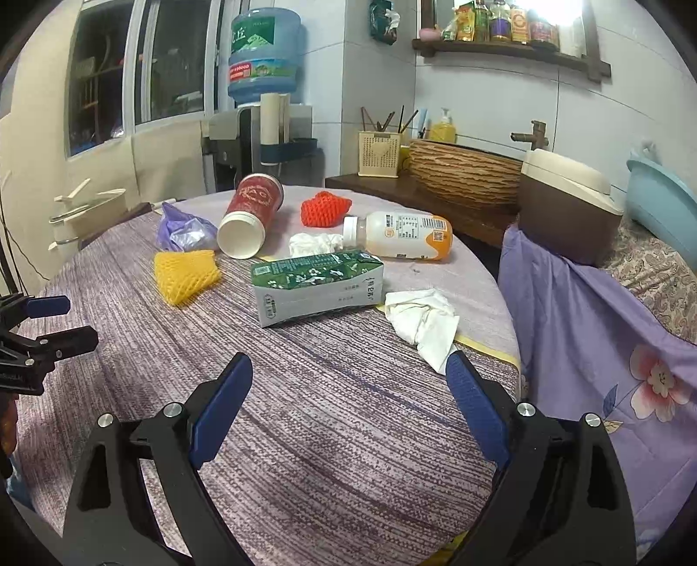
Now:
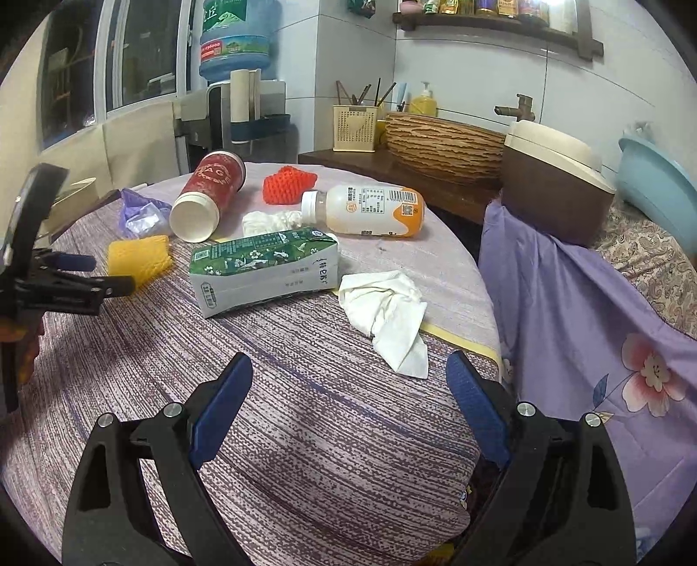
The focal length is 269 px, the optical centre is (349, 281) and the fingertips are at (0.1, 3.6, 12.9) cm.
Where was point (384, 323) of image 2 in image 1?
[425, 333]
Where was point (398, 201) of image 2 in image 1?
[430, 228]
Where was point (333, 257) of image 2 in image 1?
[379, 276]
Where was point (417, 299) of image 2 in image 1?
[451, 313]
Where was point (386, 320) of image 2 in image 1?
[426, 331]
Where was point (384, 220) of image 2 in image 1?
[418, 245]
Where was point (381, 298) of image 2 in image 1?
[421, 312]
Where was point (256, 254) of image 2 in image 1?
[315, 272]
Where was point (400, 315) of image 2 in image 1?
[438, 327]
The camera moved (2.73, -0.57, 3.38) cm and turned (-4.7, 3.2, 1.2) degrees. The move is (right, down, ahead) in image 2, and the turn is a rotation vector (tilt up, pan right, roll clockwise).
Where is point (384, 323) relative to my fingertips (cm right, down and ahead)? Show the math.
Same point in image 1: (425, 333)
Lens distortion: too large to triangulate
Depth by eye ≈ 18.6 cm
Right of the camera = (x - centre x) × depth / focal length = (384 - 349) × 18.6 / 269 = 2.4 cm
Down from the camera = (y - centre y) × depth / focal length = (323 - 281) × 18.6 / 269 = 2.9 cm
Offset = (right, down, depth) - fingertips = (2.4, 2.9, 18.6) - (0.1, 3.6, 12.9) = (2.3, -0.7, 5.7) cm
Is that point where the fingertips would close? no
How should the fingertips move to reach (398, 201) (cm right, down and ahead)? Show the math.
Same point in image 1: (430, 228)
Lens distortion: too large to triangulate
Depth by eye ≈ 28.8 cm
Right of the camera ≈ 5.5 cm
Down from the camera ≈ -8.9 cm
Offset = (right, down, depth) - fingertips = (5.5, -8.9, 28.8) - (0.1, 3.6, 12.9) = (5.4, -12.5, 15.9) cm
Is that point where the fingertips would close? no
